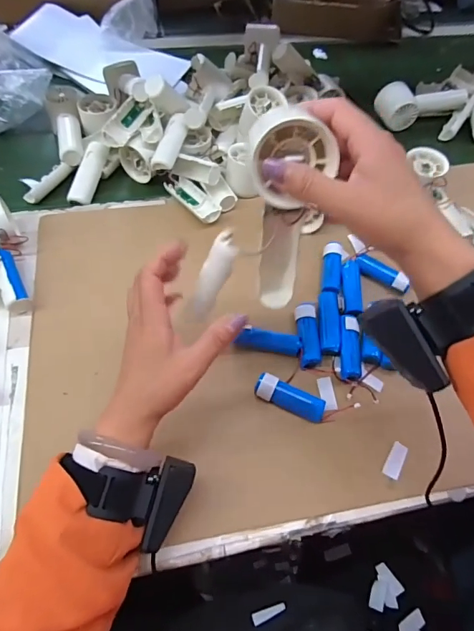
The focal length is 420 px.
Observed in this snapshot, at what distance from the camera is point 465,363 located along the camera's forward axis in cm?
27.6

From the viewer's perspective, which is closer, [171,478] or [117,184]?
[171,478]

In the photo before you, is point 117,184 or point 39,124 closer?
point 117,184

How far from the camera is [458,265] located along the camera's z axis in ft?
0.88

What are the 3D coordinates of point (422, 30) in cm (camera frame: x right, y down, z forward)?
(39.6, -60.8, 89.4)

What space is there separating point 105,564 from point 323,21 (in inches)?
38.91

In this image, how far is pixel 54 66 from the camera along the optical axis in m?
0.74

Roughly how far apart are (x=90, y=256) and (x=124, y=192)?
0.14 metres

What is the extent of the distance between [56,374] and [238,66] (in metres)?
0.52

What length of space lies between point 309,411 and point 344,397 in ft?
0.16

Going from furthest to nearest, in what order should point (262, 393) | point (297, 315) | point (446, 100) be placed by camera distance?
point (446, 100) → point (297, 315) → point (262, 393)

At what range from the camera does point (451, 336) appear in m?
0.28

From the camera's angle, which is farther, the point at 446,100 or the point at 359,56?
the point at 359,56

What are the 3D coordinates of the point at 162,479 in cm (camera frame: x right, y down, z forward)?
(-6.0, 13.2, 33.8)

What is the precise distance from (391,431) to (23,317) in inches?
16.52

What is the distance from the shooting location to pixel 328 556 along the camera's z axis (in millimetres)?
539

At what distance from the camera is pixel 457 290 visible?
10.47 inches

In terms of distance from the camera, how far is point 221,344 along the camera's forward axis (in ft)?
1.07

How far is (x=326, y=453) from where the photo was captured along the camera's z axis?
429 mm

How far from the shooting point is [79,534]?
0.29 m

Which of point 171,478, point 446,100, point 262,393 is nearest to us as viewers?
point 171,478

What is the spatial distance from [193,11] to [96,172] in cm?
56.0

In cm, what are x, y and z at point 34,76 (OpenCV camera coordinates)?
(-32.7, -38.5, 67.6)
